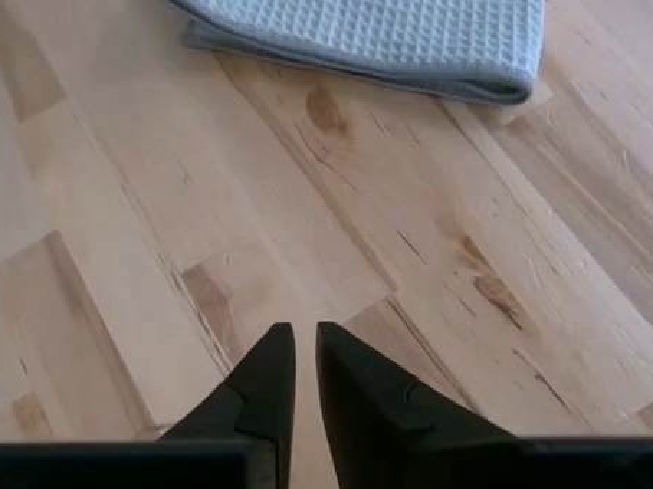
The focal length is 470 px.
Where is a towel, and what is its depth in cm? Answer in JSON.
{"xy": [402, 35], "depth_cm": 25.1}
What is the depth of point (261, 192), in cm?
24.3
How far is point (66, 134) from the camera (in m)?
0.262
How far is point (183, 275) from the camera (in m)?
0.234
